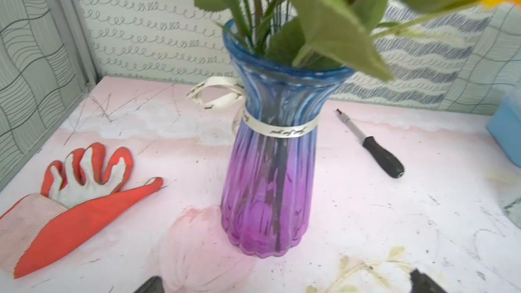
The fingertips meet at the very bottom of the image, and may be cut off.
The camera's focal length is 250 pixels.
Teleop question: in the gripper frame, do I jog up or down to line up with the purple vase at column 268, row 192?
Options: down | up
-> down
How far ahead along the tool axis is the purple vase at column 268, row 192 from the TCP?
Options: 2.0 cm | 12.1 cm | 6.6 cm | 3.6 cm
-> 12.1 cm
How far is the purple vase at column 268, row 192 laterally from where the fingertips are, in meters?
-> left by 0.018 m
